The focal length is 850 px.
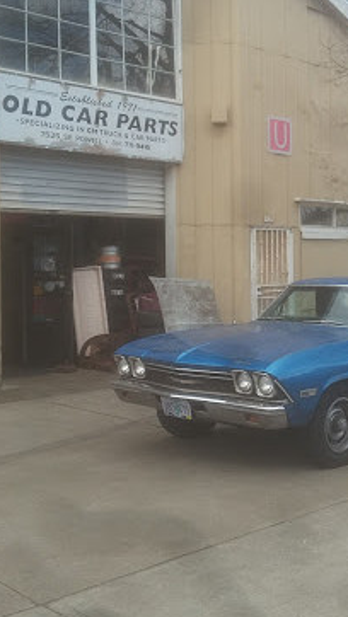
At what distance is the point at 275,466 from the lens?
19.1 ft

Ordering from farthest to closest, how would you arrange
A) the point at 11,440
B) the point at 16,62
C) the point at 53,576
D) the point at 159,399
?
the point at 16,62, the point at 11,440, the point at 159,399, the point at 53,576

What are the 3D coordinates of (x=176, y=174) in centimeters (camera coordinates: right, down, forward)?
(3, -178, 1119)

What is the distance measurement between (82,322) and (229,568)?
7.20m

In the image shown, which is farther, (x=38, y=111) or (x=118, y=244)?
(x=118, y=244)

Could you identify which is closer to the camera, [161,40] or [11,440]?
[11,440]

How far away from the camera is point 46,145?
31.2 feet

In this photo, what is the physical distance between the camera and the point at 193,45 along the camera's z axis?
11.2 m

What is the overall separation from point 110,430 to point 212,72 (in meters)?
5.88

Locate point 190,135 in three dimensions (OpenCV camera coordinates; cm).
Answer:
(21, -231, 1123)

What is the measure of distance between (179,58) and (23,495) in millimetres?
7333

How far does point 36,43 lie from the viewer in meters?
9.43

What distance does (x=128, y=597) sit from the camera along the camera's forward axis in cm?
374

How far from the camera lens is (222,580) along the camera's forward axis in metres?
3.87

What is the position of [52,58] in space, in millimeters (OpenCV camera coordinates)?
(-1386, -2835, 9578)

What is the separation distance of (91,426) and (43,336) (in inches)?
195

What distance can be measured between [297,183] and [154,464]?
6874mm

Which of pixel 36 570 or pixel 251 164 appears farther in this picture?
pixel 251 164

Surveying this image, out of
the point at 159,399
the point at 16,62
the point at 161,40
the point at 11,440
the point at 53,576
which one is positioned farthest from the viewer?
the point at 161,40

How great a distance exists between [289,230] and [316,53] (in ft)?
8.41

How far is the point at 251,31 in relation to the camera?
36.9ft

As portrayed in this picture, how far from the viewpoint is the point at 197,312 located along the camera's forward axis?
10786mm

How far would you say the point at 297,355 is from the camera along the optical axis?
5.48 metres
